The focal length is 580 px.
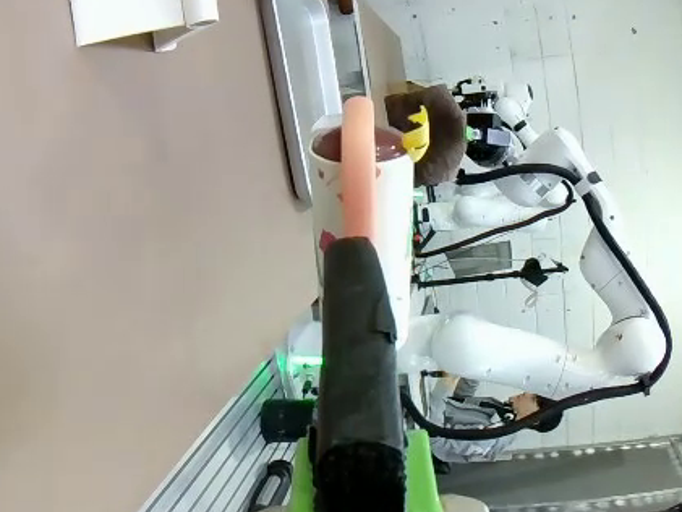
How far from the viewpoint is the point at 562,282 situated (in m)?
4.052

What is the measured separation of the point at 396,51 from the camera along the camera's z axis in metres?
3.038

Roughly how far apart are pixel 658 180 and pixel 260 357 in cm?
400.8

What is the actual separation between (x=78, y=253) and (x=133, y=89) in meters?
0.165

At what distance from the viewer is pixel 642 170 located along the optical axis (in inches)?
151.49

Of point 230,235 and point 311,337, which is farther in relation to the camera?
point 311,337

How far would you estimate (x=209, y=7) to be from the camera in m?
0.420

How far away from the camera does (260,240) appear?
72.3 cm

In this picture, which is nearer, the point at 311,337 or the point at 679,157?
the point at 311,337

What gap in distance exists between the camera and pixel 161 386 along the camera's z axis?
0.470 m

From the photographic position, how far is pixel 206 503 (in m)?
0.769

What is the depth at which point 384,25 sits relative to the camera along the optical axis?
9.102 feet

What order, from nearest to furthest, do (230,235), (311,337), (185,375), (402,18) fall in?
1. (185,375)
2. (230,235)
3. (311,337)
4. (402,18)

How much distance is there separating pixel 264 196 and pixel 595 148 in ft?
12.446

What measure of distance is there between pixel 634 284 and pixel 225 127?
2.717 feet

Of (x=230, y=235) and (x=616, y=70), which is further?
(x=616, y=70)

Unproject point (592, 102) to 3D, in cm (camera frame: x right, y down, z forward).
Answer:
(179.0, -114.3, 387.4)

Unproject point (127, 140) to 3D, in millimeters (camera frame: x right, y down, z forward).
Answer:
(-177, -99, 459)

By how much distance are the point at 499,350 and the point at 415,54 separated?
11.717ft

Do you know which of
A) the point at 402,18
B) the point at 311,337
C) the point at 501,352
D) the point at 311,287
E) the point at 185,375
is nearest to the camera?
the point at 185,375

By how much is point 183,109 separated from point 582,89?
3.962m

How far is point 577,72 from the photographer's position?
3863 mm

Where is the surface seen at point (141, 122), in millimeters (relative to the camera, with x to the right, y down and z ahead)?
(-172, -119, 481)
